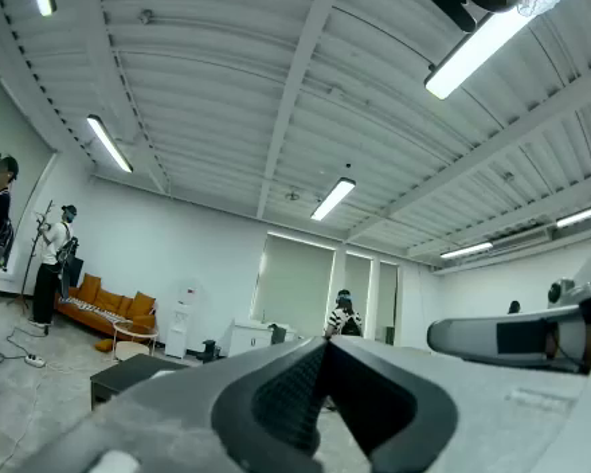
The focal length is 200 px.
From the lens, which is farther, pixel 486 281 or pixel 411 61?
pixel 486 281

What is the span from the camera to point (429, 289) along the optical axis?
4483 mm

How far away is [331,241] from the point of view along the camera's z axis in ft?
13.972

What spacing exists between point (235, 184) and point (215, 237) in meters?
1.104

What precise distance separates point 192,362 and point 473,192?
4.649 meters

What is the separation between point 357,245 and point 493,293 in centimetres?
331.7

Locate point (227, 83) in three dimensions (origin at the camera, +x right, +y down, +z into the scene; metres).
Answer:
(-0.621, -1.312, 1.497)

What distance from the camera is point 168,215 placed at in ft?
11.446

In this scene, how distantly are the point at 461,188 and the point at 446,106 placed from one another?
1.288 m

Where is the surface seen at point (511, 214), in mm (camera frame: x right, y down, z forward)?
(3234, -340, 2057)

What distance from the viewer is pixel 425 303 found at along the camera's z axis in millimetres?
4342

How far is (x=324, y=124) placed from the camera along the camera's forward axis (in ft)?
5.724

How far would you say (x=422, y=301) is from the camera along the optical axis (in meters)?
4.333

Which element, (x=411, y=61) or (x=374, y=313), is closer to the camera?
(x=411, y=61)

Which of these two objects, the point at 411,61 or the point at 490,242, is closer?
the point at 411,61

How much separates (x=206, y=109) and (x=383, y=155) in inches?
74.52

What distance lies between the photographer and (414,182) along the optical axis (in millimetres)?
2195

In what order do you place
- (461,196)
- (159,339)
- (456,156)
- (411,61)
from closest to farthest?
(411,61), (456,156), (461,196), (159,339)

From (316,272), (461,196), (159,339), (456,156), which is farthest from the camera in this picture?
(316,272)

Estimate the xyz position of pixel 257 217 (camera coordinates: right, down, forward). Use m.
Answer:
(-0.699, -0.352, 3.679)

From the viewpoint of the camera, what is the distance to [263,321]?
3.481 m

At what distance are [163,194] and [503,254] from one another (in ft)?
22.131

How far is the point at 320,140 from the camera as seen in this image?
1945mm
